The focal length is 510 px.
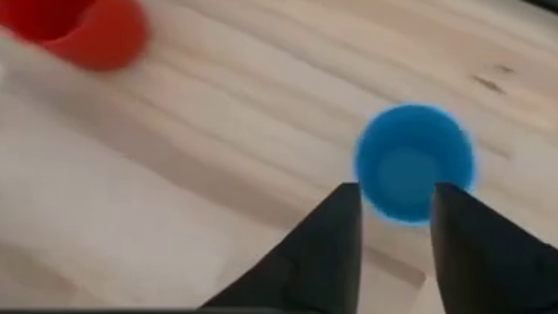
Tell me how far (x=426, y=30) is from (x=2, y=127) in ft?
1.305

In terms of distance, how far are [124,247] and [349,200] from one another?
40.1 cm

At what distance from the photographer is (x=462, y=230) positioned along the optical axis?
8.2cm

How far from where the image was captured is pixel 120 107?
48.5 cm

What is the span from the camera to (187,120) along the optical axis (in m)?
0.470

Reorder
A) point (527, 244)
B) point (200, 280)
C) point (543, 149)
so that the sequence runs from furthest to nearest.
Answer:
point (200, 280)
point (543, 149)
point (527, 244)

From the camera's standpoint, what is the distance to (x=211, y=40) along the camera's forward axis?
47.9 cm

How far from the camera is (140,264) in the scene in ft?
1.506

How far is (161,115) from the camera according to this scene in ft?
1.563

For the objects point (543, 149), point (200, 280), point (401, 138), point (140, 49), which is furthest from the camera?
point (140, 49)

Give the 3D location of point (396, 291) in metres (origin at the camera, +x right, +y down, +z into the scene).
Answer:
(0.096, 0.108, 0.411)

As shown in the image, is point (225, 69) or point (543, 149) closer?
point (543, 149)

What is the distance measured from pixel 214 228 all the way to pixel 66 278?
132 mm

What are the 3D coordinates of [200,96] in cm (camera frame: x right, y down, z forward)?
(-6.9, -5.5, 47.2)

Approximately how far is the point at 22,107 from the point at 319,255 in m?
0.497

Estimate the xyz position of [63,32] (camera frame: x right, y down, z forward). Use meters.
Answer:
(-0.189, -0.112, 0.477)

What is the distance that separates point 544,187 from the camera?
0.398 m

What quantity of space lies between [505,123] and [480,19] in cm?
9.8

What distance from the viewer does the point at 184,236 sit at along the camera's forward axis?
17.90 inches

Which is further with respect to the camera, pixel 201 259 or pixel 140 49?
pixel 140 49

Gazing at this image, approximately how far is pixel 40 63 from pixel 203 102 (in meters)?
0.165

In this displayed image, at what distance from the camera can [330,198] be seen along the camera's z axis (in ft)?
0.314

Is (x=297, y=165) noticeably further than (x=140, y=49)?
No
